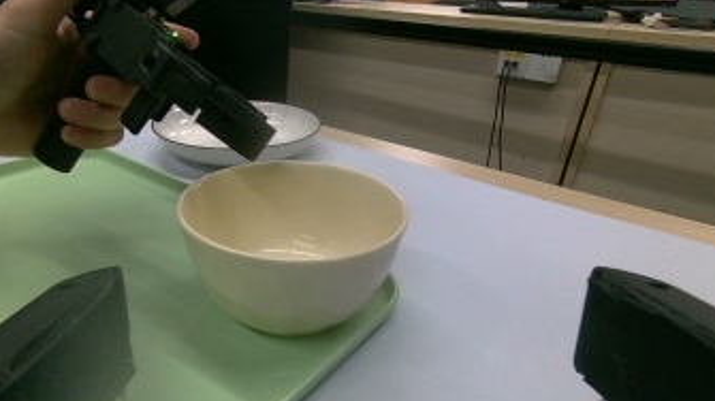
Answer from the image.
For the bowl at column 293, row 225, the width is 9.9 cm.
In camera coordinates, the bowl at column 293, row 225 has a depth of 30.7 cm.
